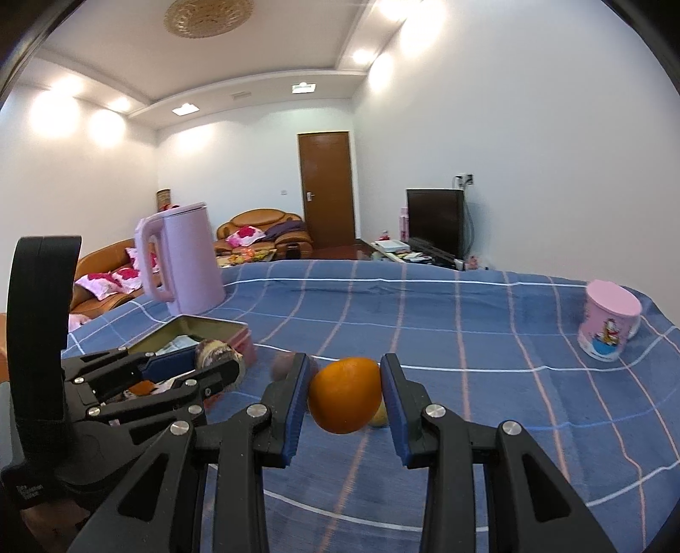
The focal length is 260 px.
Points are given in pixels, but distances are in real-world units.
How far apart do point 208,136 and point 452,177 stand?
13.111 feet

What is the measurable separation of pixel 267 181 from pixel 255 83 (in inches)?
65.71

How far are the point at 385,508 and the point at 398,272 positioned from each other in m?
0.356

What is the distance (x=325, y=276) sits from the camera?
0.467 meters

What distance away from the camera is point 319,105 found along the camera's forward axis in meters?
3.635

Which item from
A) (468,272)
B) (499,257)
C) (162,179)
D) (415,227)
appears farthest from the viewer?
(162,179)

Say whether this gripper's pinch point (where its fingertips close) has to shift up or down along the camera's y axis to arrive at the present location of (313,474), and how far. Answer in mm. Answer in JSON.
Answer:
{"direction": "down", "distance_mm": 103}

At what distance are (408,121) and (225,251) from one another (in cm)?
263.0

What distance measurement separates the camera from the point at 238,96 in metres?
2.954

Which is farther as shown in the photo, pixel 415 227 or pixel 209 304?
pixel 415 227

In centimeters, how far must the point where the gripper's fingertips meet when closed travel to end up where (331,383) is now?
2.4

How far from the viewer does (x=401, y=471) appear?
6.35 inches

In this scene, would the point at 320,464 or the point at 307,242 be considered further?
the point at 307,242

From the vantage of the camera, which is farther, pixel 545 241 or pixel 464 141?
pixel 464 141

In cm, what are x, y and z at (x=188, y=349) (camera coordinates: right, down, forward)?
(-11.7, 4.2, 16.9)

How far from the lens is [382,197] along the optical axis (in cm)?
313.7

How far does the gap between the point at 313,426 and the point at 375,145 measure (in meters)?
3.493

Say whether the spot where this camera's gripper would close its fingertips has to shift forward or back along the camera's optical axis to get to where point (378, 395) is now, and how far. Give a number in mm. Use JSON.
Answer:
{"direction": "back", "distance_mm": 20}

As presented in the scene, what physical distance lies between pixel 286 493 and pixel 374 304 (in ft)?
1.014

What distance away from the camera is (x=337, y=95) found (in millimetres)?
3512

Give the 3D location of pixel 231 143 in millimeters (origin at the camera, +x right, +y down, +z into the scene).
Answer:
(-1861, -2481, 3562)

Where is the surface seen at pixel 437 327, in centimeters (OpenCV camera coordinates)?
(13.6, 5.0, 35.6)

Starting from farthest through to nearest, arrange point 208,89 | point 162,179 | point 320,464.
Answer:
point 162,179 → point 208,89 → point 320,464

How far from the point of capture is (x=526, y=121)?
2.729 ft

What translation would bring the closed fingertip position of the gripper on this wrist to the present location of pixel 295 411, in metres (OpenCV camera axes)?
(-0.017, 0.003, -0.050)

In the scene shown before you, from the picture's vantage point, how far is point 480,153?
4.136 ft

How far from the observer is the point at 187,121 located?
3230 mm
